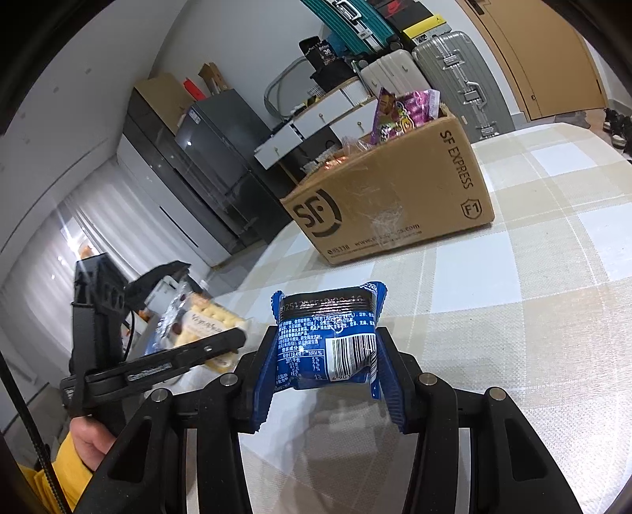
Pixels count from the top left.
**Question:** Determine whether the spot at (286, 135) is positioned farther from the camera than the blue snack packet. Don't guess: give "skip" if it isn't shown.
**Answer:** Yes

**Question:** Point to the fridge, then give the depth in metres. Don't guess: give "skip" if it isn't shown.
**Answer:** (213, 170), 2.1 meters

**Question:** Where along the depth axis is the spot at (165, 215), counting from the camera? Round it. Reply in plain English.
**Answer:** The estimated depth of the spot at (165, 215) from the camera is 3.1 meters.

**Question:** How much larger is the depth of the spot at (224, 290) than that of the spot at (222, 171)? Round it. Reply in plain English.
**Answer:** The depth of the spot at (224, 290) exceeds that of the spot at (222, 171) by 0.6 meters.

